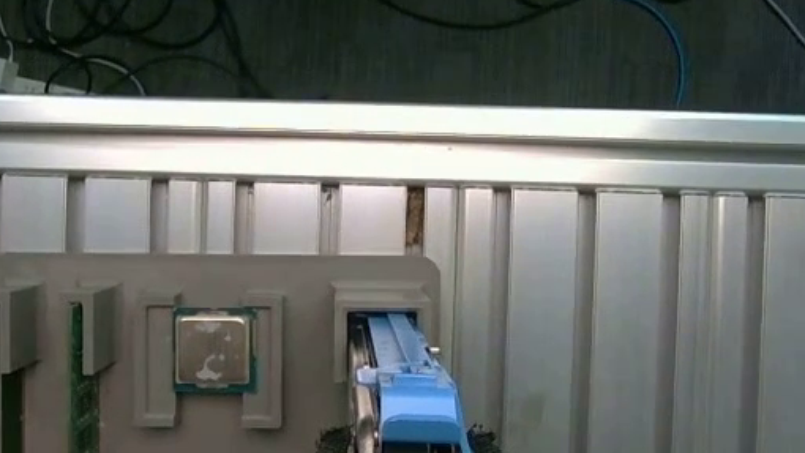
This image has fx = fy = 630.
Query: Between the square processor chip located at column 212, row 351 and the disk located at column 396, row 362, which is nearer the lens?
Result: That would be the disk.
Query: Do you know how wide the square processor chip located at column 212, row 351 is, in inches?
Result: It's about 1.4 inches across.
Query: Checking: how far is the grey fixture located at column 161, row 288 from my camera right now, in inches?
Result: 11.0 inches or so.
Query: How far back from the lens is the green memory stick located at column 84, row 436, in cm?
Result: I'd estimate 26.7 centimeters.
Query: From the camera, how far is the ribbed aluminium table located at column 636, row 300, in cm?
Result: I'd estimate 29.0 centimeters.
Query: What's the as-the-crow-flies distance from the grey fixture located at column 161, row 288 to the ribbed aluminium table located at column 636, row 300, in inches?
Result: approx 8.6 inches
